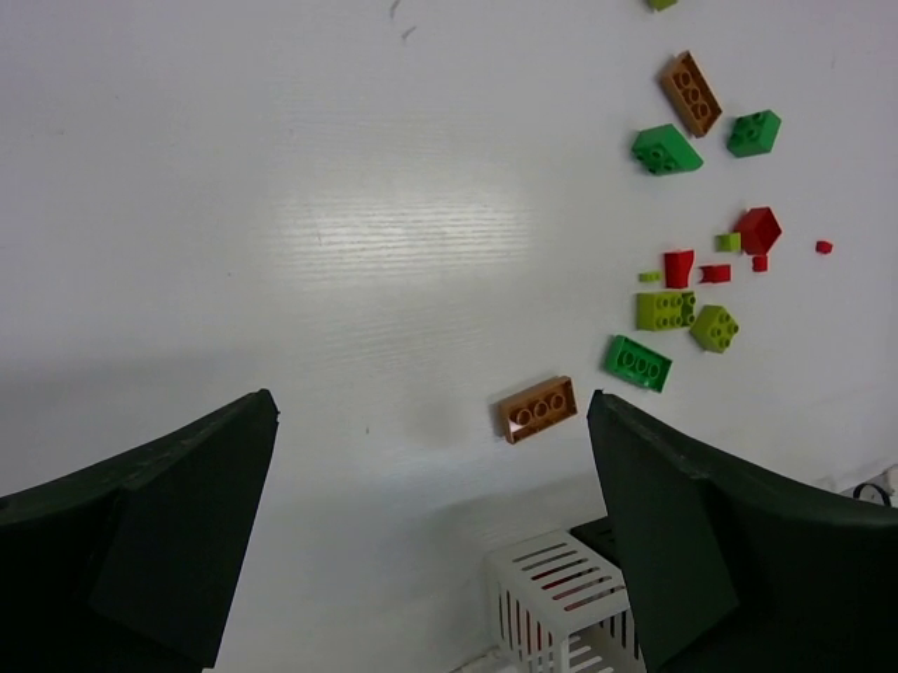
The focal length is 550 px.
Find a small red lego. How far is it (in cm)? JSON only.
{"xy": [678, 262], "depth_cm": 46.5}
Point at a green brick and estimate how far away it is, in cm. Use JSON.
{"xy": [662, 150], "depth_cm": 42.5}
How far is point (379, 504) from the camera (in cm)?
38.1
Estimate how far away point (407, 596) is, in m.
0.400
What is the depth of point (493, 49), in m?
0.378
